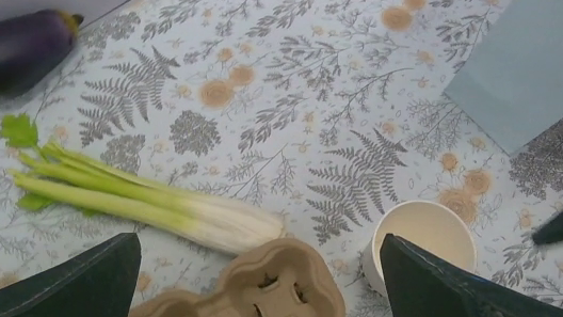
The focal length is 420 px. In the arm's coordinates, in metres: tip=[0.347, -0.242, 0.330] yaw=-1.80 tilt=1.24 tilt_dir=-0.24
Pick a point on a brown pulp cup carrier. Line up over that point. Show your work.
Brown pulp cup carrier: at (274, 312)
Going straight down, the gripper lands at: (254, 312)
Error right in the picture ≈ 0.019 m
Error up in the picture ≈ 0.001 m
Picture right, in the arm's axes = (cos(yaw), sin(yaw)) = (cos(-1.80), sin(-1.80)) = (-0.227, -0.974)
Picture up, in the arm's axes = (-sin(yaw), cos(yaw)) = (0.974, -0.227)
Move = error right × picture right + error up × picture up = 0.019 × (-0.227, -0.974) + 0.001 × (0.974, -0.227) = (-0.003, -0.019) m
Goal = tip + move = (0.347, -0.242) + (-0.003, -0.019) = (0.344, -0.261) m
Distance to move = √((-0.003)² + (-0.019)²) = 0.019 m
Already lined up (within 0.02 m)? 0.019 < 0.02, so yes
